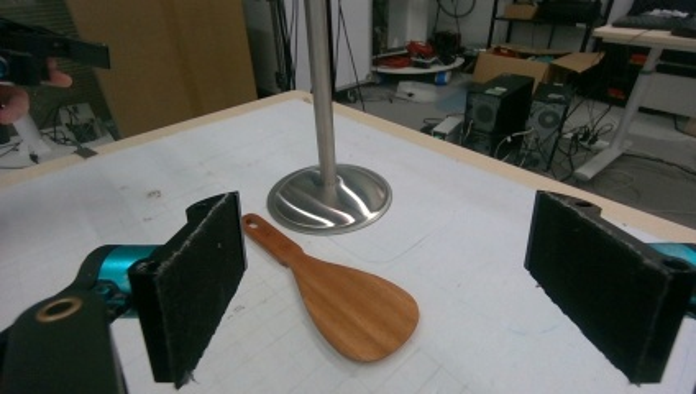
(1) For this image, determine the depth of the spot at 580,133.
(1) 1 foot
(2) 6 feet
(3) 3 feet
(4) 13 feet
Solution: 2
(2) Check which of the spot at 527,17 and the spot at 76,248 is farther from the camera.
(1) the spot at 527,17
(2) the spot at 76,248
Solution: 1
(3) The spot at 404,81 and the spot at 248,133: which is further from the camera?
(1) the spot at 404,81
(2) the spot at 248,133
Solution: 1
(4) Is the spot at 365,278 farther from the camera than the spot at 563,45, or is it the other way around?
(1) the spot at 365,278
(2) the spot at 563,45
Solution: 2
